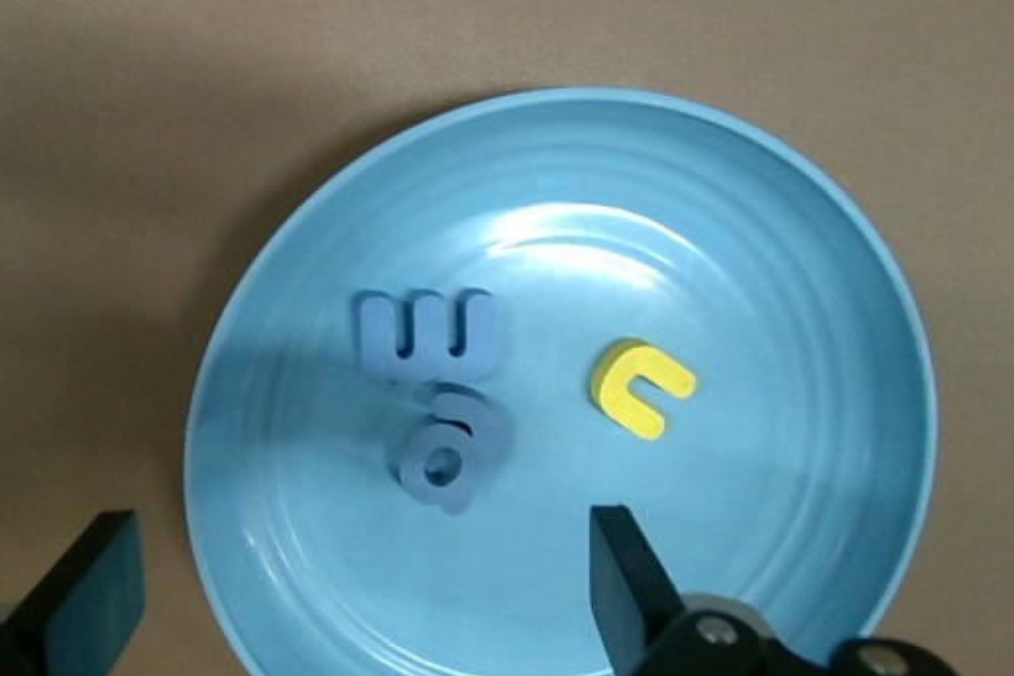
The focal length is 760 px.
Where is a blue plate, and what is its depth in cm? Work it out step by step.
Position in the image: (806, 260)
Edges: (193, 398), (934, 398)
Size in the image = 934 - 193 = 741 px
Real size ≈ 18.9 cm
Depth = focal length · real size / size in the image = 760 · 18.9 / 741 = 19.4 cm
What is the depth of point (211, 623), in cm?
21.8
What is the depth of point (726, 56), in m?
0.21
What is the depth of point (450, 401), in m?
0.21
